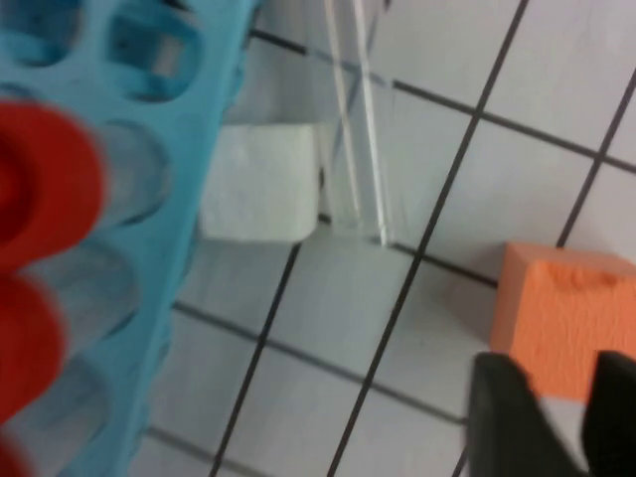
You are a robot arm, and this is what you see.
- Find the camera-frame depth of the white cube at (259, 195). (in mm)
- 203 mm
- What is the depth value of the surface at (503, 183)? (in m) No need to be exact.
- 0.22 m
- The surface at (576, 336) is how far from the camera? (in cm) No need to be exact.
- 18 cm
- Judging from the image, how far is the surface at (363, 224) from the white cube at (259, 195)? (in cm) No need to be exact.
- 5 cm
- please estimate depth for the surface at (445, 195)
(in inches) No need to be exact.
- 9 in
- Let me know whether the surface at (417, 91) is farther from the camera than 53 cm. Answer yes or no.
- no
